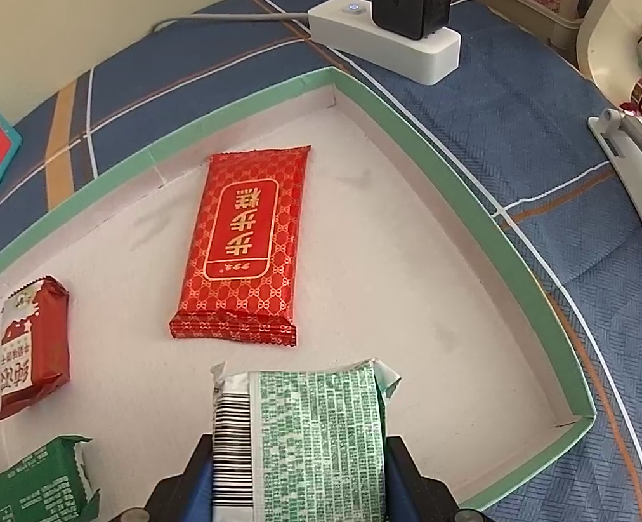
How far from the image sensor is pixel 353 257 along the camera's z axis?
0.19 m

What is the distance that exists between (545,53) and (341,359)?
0.33 m

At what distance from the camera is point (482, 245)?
0.557ft

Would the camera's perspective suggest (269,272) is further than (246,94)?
No

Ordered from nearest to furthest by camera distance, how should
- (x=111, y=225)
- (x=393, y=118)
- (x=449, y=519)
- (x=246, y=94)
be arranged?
(x=449, y=519)
(x=393, y=118)
(x=111, y=225)
(x=246, y=94)

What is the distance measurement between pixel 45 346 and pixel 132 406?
2.33 inches

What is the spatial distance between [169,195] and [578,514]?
27.9cm

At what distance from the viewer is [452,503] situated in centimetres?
7.4

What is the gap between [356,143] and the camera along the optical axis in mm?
226

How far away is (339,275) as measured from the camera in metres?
0.18

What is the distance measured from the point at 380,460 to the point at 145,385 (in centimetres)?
12.7

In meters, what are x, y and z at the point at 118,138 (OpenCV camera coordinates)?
(-0.151, -0.102, 0.263)

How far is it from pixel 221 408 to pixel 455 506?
70mm

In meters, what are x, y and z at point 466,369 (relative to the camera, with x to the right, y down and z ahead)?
(0.064, 0.045, 0.157)

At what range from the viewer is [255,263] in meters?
0.18

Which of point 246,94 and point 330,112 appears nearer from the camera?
point 330,112

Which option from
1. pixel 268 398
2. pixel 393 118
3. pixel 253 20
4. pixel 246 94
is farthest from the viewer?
pixel 253 20

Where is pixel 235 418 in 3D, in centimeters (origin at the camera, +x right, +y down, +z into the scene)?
(-2.4, 4.4, 10.2)

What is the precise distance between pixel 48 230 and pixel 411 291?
221 mm

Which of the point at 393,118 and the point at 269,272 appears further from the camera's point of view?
the point at 393,118

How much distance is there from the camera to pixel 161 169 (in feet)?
0.73

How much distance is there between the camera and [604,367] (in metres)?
0.15

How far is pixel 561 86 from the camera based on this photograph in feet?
0.82
